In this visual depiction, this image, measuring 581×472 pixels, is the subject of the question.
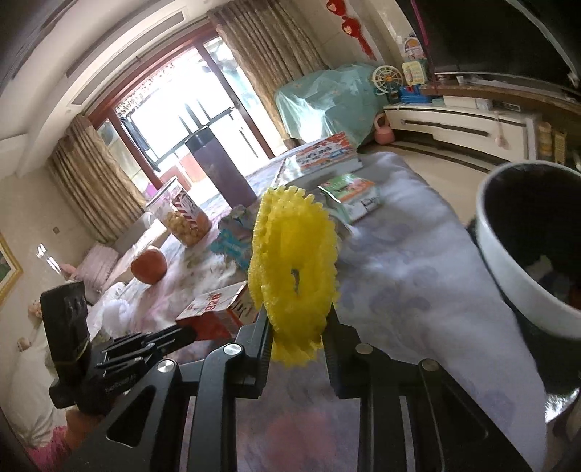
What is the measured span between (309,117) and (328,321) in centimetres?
186.0

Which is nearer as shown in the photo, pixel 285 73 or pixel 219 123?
pixel 285 73

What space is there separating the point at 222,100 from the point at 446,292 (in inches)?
147.62

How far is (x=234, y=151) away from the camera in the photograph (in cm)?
323.6

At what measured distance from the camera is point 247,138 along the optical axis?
3.205 m

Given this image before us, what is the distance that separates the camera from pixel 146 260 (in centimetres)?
43.0

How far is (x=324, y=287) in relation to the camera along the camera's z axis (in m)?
0.090

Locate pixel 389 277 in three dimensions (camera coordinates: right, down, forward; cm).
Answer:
(7.4, 2.1, 16.2)

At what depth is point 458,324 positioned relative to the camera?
0.106 metres

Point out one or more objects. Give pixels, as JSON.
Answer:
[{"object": "yellow foam net", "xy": [294, 272]}]

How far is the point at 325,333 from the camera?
8.8 centimetres

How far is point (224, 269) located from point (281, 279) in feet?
0.784

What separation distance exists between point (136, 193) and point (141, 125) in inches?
61.87

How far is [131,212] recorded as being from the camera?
6.335ft

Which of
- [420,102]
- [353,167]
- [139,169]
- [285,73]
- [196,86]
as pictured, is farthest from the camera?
[196,86]

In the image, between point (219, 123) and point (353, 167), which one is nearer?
point (353, 167)

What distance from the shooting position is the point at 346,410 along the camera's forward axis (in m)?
0.107

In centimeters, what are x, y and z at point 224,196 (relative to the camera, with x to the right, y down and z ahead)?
(-14.6, -11.2, 44.4)
